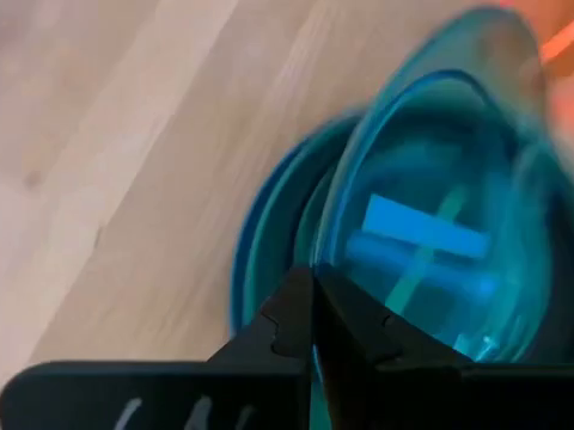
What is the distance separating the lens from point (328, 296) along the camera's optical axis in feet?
0.27

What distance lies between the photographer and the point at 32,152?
22.6cm

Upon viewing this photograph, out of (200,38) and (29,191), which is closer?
(29,191)

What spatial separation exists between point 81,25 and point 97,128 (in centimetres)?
7.1

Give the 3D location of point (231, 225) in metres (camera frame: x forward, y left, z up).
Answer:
(0.246, 0.036, -0.007)

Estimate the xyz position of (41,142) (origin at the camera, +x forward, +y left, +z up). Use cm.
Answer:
(22.8, 14.9, 4.4)

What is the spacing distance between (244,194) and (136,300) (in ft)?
0.30

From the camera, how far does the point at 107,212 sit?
9.04 inches

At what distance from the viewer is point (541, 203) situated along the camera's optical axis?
258 millimetres

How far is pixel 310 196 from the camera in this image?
0.22m

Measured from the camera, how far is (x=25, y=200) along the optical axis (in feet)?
0.72

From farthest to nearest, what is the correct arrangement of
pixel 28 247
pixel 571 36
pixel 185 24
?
pixel 571 36, pixel 185 24, pixel 28 247

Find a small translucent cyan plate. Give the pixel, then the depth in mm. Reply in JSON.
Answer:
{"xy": [438, 227], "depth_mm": 251}

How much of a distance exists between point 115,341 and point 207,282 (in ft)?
0.20

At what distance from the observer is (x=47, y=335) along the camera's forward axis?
8.28 inches

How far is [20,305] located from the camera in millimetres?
210

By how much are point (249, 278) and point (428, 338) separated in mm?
148

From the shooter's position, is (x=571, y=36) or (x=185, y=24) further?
(x=571, y=36)
